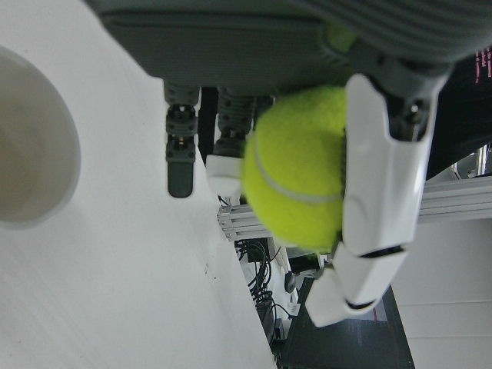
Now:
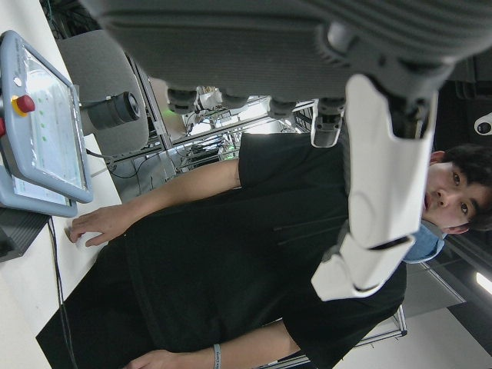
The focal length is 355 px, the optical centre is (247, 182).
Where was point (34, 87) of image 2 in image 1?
out of view
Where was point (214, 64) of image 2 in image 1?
on the gripper
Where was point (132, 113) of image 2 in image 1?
out of view
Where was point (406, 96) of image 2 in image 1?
on the gripper
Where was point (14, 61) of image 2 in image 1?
out of view
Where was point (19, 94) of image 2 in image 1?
out of view
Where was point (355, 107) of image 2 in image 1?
on the gripper
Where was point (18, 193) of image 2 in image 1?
out of view
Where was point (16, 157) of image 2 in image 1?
out of view
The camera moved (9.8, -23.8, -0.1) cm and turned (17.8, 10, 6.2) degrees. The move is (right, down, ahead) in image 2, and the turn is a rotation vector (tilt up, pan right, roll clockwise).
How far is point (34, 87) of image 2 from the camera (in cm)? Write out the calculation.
In image 1: out of view, so can't triangulate
Estimated depth ≈ 73.4 cm
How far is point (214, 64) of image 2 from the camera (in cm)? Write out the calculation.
In image 1: it moves with the camera, so can't triangulate
Estimated depth ≈ 9.3 cm
